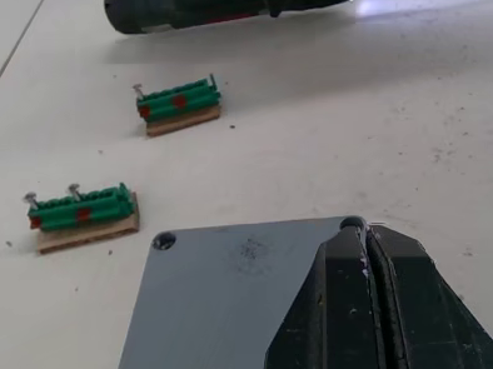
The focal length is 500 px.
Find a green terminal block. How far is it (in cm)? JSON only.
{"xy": [110, 204], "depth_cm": 23.7}
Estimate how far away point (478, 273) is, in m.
0.204
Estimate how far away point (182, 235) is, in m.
0.163
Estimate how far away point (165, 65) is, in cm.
33.6
